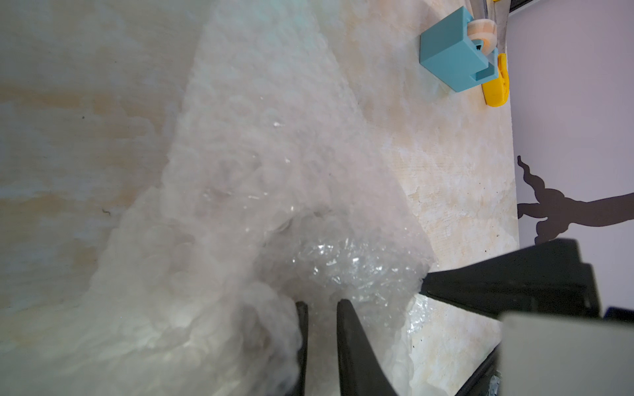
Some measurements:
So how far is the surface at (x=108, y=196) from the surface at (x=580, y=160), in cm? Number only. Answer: 81.5
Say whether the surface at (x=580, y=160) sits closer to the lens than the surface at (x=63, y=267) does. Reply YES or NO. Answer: NO.
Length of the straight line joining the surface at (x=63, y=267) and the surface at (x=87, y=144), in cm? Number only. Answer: 5.9
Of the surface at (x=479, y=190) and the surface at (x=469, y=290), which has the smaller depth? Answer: surface at (x=469, y=290)
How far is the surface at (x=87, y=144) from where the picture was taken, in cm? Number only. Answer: 11.6
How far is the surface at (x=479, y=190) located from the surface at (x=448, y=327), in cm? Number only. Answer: 23.6
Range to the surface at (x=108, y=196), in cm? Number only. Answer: 12.0
